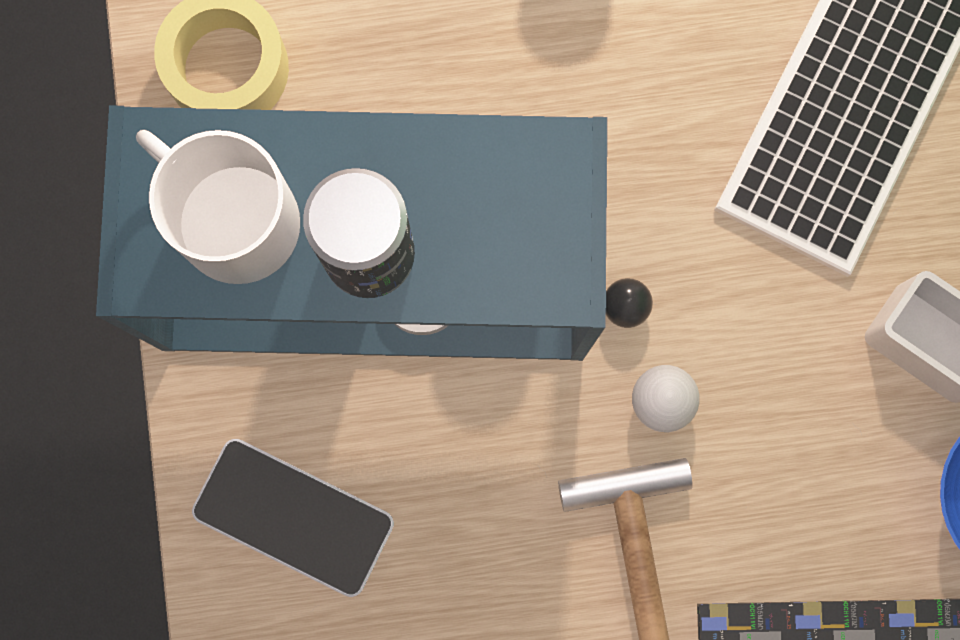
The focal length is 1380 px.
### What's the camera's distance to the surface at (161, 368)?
1196 mm.

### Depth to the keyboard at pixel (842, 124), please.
1214 mm.

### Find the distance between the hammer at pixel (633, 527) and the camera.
1153 mm.

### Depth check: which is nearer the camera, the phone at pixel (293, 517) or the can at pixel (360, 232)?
The can.

